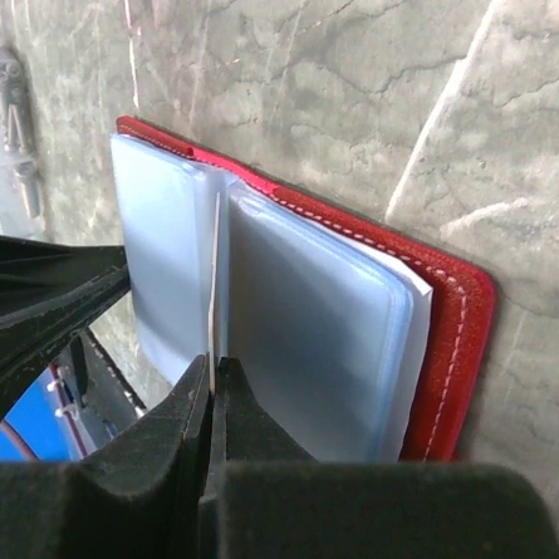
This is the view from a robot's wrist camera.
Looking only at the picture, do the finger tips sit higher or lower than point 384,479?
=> higher
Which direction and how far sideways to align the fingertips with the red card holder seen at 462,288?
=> right 4.5 cm
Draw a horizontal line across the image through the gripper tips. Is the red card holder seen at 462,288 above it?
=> yes
